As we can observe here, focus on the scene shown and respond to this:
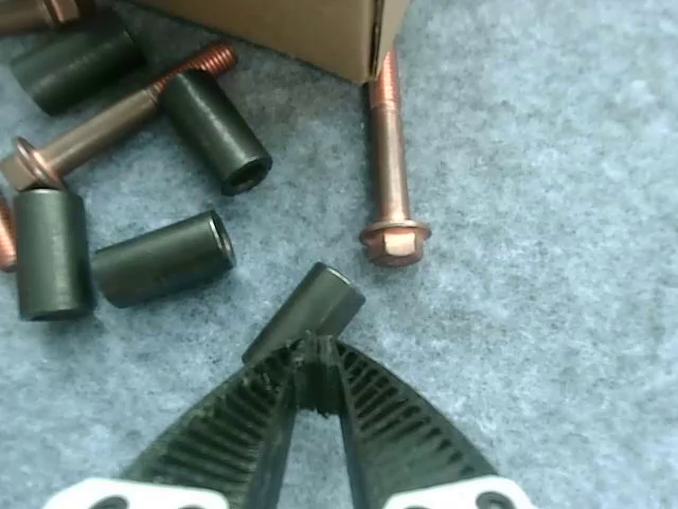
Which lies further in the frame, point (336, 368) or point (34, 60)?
point (34, 60)

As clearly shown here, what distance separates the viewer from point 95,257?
0.424ft

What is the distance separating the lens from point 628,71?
15.7 cm

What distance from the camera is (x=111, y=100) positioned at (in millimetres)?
152

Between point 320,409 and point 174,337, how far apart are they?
53mm

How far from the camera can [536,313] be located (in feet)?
0.468

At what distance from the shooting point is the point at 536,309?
143 mm

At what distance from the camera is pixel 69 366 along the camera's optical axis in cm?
13.8

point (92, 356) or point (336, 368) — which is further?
point (92, 356)

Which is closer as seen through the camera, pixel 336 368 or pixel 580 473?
pixel 336 368

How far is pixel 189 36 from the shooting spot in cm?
15.7

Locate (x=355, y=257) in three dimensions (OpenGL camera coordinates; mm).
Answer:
(1, -1, -145)

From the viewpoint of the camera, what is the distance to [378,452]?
86 millimetres

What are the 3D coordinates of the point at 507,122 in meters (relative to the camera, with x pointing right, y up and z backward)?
(0.050, 0.042, -0.153)

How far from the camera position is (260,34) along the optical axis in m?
0.145

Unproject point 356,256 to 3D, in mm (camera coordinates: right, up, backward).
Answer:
(2, 0, -145)

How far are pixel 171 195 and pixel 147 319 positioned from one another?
0.038 m

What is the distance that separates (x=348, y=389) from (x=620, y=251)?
97mm

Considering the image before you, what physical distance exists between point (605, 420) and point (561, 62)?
112mm

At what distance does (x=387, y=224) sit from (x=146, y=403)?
8.5 cm

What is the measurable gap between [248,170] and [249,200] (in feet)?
0.041
